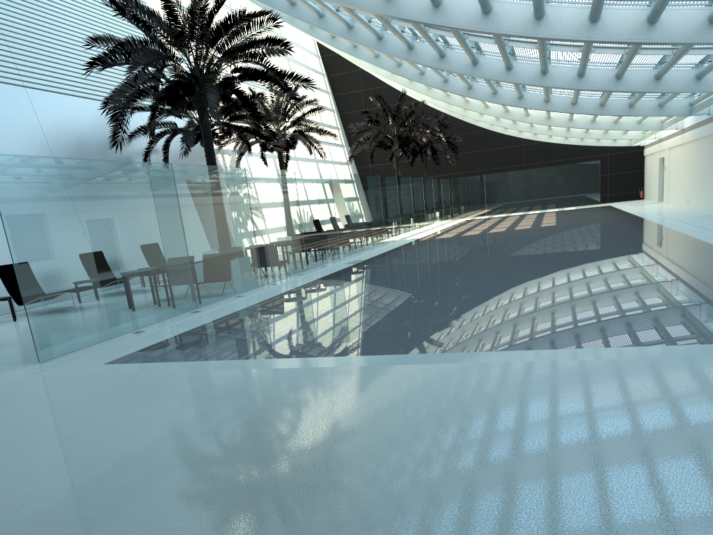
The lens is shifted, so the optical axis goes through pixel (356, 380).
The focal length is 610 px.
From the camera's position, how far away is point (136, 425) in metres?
5.02

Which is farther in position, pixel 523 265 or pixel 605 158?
pixel 605 158

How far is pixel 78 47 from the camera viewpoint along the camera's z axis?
19.1 meters

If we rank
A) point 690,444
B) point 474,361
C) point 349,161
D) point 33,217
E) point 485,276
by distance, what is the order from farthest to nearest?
point 349,161, point 485,276, point 33,217, point 474,361, point 690,444

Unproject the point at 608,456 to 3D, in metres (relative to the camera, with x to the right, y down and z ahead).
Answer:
(1.45, 0.44, 3.48)

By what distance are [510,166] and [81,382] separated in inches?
1527

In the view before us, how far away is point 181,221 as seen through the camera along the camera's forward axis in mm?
11180

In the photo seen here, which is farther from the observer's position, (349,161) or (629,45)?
(349,161)

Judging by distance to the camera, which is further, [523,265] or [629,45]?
[629,45]

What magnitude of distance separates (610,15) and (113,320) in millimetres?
9963

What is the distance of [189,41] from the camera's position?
1259cm

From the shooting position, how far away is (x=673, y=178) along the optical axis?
94.8 ft

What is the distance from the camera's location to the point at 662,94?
20.9 m

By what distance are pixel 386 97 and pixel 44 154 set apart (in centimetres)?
2979

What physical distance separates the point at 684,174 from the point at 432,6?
64.9 ft

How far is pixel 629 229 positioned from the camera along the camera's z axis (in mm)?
18628

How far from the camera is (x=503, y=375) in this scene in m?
5.24

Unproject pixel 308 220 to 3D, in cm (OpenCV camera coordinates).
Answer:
(-133, -447, 1695)

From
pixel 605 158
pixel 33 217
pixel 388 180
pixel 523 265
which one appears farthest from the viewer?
pixel 605 158

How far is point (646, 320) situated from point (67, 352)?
24.6 feet

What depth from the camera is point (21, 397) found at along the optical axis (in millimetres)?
6385

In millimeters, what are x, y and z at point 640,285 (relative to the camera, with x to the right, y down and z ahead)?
(4195, -1394, 8952)

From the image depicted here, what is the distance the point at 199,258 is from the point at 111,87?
12.2 metres
